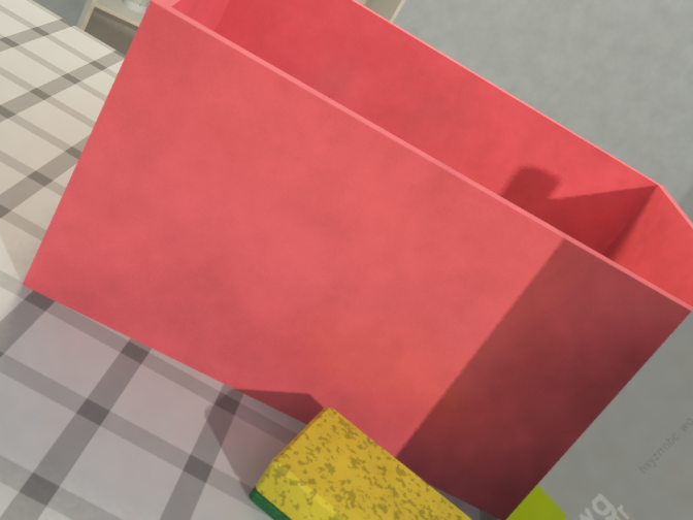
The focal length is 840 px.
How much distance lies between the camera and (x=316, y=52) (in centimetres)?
67.9

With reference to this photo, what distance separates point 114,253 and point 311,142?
0.397ft

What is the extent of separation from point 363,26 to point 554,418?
0.35 meters

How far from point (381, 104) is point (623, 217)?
232 millimetres

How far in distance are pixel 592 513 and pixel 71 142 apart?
0.43 metres

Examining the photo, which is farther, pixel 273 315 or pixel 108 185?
pixel 273 315

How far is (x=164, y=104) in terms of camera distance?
0.40 m

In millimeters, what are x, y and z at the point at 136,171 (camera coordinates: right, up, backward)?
(-104, 44, -419)

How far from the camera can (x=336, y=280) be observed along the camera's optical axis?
17.32 inches

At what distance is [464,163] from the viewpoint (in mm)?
715

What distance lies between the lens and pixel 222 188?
420 millimetres

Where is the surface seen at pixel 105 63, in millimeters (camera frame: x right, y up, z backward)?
(-217, 177, -759)

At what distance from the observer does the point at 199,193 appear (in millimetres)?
422

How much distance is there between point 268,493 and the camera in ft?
1.32

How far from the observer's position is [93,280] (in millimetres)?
447

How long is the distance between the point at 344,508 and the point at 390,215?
5.65 inches

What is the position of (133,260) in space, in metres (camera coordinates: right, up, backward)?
(-0.111, 0.000, -0.440)

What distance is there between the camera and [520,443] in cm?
48.1

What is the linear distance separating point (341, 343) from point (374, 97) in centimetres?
29.7
